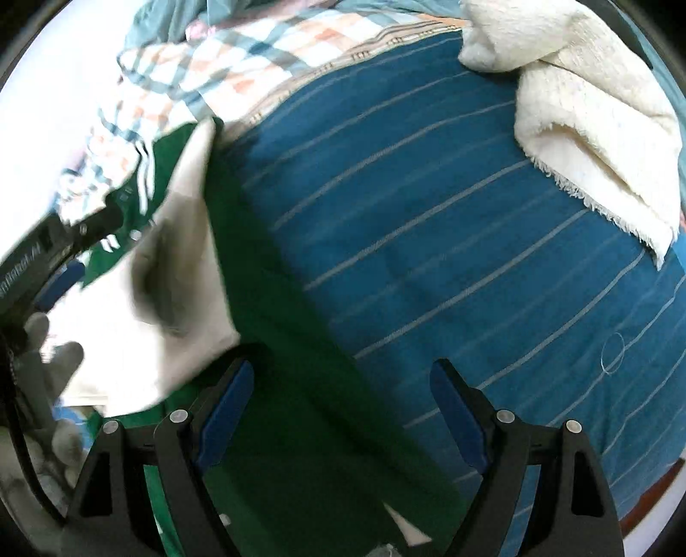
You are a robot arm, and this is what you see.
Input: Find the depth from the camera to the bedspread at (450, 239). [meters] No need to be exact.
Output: 0.17m or so.
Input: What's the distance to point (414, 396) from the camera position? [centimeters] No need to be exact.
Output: Point (414, 396) sits about 16cm away.
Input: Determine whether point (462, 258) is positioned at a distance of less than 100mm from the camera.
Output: No.
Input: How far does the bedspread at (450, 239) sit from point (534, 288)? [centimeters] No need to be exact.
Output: Estimated: 7cm.
